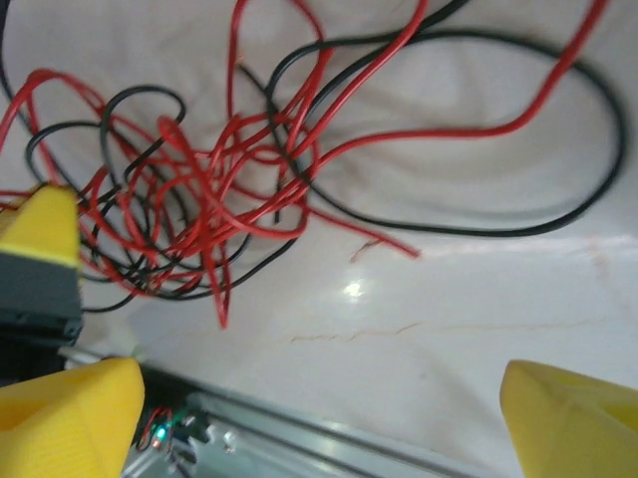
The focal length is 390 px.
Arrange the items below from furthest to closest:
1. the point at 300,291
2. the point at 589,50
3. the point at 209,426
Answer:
the point at 209,426 > the point at 300,291 > the point at 589,50

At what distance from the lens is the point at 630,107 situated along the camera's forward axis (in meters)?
0.110

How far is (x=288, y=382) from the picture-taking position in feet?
0.890

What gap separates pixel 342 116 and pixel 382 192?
0.036 metres

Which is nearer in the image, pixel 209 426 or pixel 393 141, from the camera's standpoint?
pixel 393 141

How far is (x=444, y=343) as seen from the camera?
18.1cm

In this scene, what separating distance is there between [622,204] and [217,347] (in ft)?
0.903

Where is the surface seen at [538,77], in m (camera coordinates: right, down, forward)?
(0.068, -0.050, 0.120)

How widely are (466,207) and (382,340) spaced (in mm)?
87

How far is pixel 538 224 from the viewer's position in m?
0.137

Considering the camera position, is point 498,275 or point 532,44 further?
point 498,275

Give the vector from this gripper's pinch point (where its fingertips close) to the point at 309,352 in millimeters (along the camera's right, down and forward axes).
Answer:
(-6, 37, 149)

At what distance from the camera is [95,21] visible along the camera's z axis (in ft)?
0.771

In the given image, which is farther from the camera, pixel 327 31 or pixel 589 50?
pixel 327 31

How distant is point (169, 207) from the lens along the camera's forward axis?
0.874ft

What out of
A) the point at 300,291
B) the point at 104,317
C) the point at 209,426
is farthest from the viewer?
the point at 104,317

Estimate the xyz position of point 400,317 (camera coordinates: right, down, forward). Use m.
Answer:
(0.040, 0.038, 0.190)

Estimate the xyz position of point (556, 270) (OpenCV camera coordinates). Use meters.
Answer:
(0.086, 0.011, 0.139)

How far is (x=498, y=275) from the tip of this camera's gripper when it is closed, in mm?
93

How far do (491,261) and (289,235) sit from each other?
0.091 meters

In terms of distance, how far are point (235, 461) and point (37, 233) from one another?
11.96 inches

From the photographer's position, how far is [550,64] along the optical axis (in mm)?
117

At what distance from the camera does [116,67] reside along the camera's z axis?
0.241 metres

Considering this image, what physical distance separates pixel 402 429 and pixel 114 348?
0.381 metres

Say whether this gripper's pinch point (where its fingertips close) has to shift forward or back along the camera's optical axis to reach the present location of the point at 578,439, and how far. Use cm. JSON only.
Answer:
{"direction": "back", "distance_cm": 2.5}

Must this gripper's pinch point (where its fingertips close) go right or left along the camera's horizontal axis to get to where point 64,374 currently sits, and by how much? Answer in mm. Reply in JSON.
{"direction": "left", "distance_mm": 54}

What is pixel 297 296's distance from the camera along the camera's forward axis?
228 millimetres
